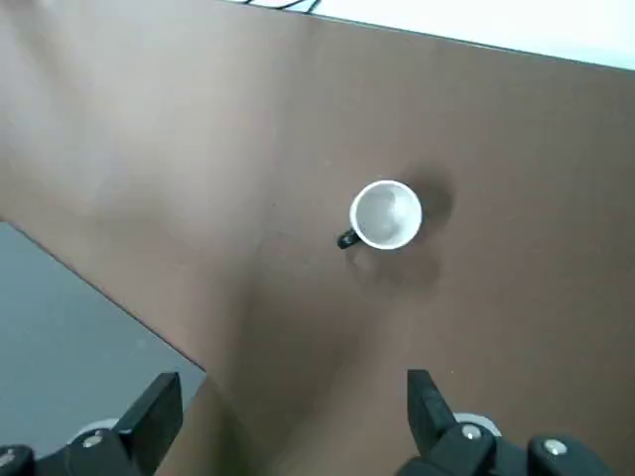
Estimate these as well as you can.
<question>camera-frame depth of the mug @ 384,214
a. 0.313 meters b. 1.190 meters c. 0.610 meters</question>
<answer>c. 0.610 meters</answer>
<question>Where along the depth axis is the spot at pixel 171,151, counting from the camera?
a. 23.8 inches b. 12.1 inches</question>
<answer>a. 23.8 inches</answer>
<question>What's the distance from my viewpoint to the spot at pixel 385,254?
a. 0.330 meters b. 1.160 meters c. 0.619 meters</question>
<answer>c. 0.619 meters</answer>
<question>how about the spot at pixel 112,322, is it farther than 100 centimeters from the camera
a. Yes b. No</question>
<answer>b. No</answer>
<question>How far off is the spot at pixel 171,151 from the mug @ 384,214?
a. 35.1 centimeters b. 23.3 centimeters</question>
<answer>a. 35.1 centimeters</answer>
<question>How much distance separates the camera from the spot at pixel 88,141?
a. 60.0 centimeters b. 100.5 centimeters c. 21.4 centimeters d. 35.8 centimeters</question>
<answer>a. 60.0 centimeters</answer>
